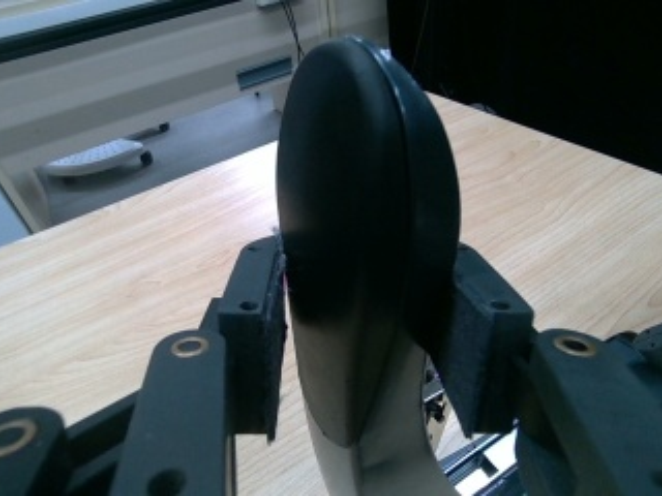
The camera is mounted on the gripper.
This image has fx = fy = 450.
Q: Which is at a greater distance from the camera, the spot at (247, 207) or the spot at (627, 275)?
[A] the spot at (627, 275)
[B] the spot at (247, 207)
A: [B] the spot at (247, 207)
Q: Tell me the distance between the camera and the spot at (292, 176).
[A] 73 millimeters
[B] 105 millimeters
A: [B] 105 millimeters
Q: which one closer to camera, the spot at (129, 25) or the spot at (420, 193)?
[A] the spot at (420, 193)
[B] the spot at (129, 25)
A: [A] the spot at (420, 193)
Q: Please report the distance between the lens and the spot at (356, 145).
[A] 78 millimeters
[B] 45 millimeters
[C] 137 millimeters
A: [A] 78 millimeters
